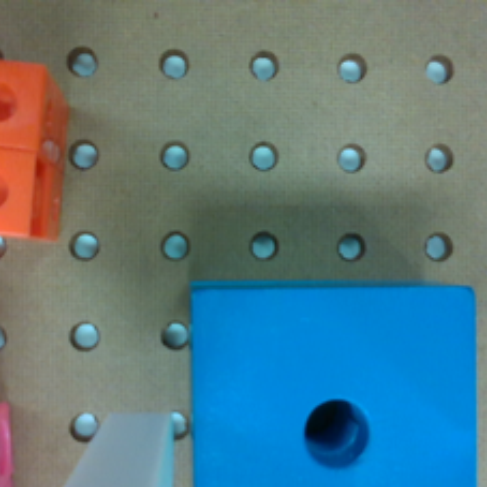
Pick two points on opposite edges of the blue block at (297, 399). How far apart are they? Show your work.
Actual span ≈ 6.8 cm
Edge pixels: (194, 399), (475, 399)
Span in the image = 475 − 194 = 281 px
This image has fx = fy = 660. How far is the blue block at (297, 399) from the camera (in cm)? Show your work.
Depth = focal length × actual span ÷ span in the image = 660 × 6.8 ÷ 281 = 16.0 cm
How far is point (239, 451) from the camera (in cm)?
15.6
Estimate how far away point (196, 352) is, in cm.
15.6
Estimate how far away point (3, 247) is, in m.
0.183
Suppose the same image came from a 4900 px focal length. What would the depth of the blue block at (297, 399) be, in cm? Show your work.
Depth = focal length × actual span ÷ span in the image = 4900 × 6.8 ÷ 281 = 118.6 cm
